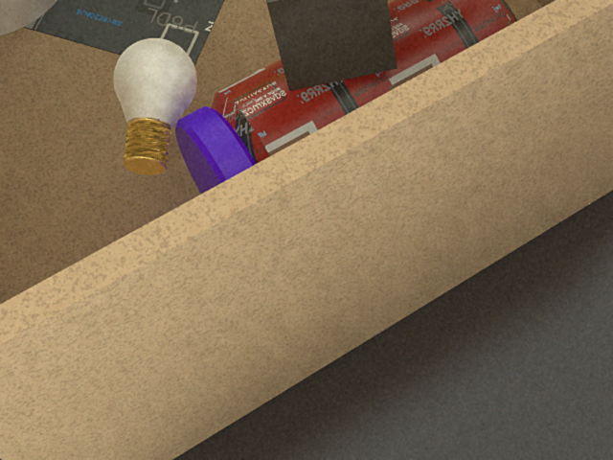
(1) What's the front-to-back distance from the spot at 177,300 to the bulb @ 152,100, relative to the camera? Roughly is fine.
Solution: Roughly 11 centimeters.
(2) How far does the camera sit from the spot at 329,368? Roughly is fine.
Solution: Roughly 39 centimeters.
(3) dist the spot at 159,52 to the bulb @ 152,100? Roughly is fine.
Solution: Roughly 2 centimeters.
(4) depth from camera for the spot at 503,162
Roughly is fine.
Solution: Roughly 31 centimeters.
(5) What's the z-distance of the spot at 496,308 from the camera? Roughly is fine.
Solution: Roughly 40 centimeters.
(6) How much deeper does the spot at 354,309 sit in the image than the spot at 444,186? Roughly is fine.
Solution: Roughly 5 centimeters.
(7) The spot at 503,162 and the spot at 329,368: distance? Roughly is fine.
Solution: Roughly 12 centimeters.
(8) Need depth of the spot at 159,52 from the camera. Roughly is fine.
Solution: Roughly 37 centimeters.
